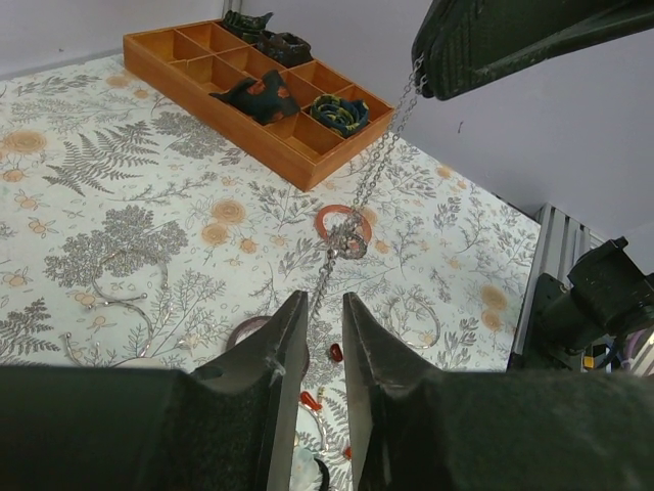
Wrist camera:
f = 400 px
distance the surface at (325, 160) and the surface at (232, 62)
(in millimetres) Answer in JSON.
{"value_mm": 271}

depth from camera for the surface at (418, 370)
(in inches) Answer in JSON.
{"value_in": 3.1}

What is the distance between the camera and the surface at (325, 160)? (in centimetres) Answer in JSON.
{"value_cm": 52.5}

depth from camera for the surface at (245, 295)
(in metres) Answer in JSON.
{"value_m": 0.407}

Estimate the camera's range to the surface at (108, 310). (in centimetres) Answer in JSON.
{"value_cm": 35.1}

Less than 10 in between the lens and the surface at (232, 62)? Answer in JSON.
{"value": false}

